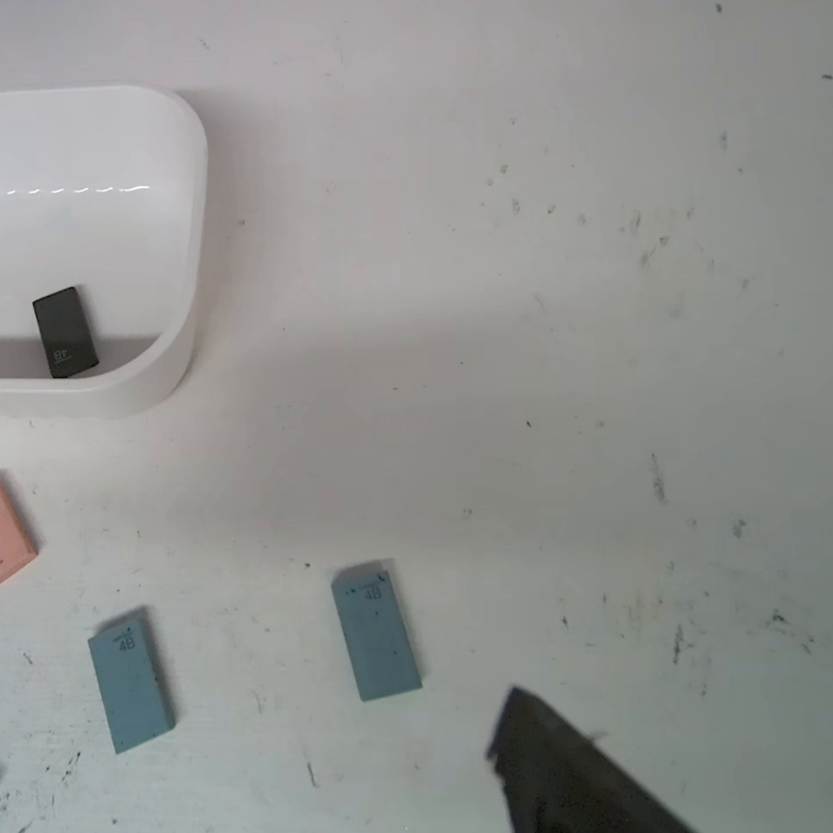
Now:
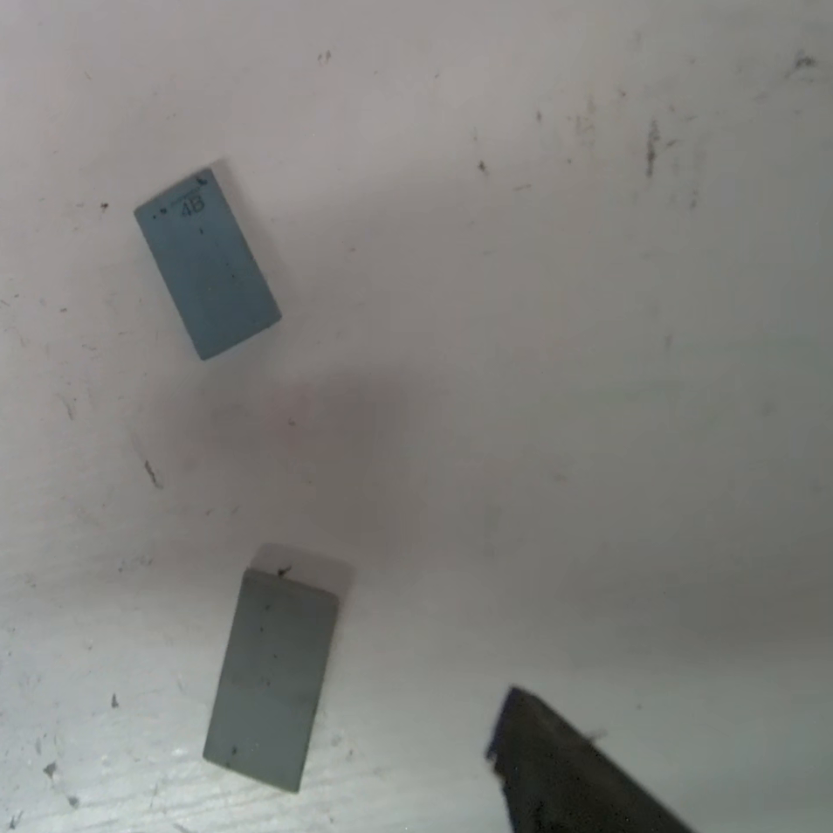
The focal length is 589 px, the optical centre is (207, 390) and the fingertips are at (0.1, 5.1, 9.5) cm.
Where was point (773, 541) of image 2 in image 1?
out of view
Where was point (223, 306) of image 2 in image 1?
[384, 670]
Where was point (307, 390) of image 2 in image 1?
[430, 745]
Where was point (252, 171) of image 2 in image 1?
[411, 573]
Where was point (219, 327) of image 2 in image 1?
[378, 682]
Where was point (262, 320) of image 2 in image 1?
[408, 685]
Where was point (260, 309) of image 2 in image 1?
[408, 679]
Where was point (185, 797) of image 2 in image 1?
out of view
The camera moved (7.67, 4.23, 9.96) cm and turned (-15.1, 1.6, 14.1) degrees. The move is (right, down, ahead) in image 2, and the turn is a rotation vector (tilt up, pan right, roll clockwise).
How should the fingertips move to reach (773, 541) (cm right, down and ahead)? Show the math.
Same point in image 1: out of view, so can't triangulate
Depth by eye ≈ 14.1 cm
Right of the camera ≈ 13.6 cm
Down from the camera ≈ 3.4 cm
Offset = (right, down, depth) - fingertips = (13.6, 3.4, 14.1) - (0.1, 5.1, 9.5) = (13.5, -1.7, 4.6) cm
Would closing now pinch that exact spot? no
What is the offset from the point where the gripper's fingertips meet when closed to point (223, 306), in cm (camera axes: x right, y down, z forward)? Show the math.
Same point in image 1: (384, 670)
Lens distortion: small
With the camera's turn undone = (384, 670) rotated by (15.1, -1.6, -14.1) degrees = (394, 453)
Shift in x = 394 - 223 = 171 px
Pixels from centre = 394 - 207 = 187 px
Depth = (focal length * move right - pixels from centre * move ahead) / shift = (589 * 7.67 - 187 * 9.96) / 171 = (4517.63 - 1862.52) / 171 = 2655.11 / 171 = 15.5 cm
Right of the camera = (x - centre x) * depth / focal length = (223 - 207) * 15.5 / 589 = 0.4 cm
Down from the camera = (y - centre y) * depth / focal length = (306 - 390) * 15.5 / 589 = -2.2 cm
Offset = (right, down, depth) - fingertips = (0.4, -2.2, 15.5) - (0.1, 5.1, 9.5) = (0.3, -7.3, 6.0) cm
Would closing now pinch that exact spot? no
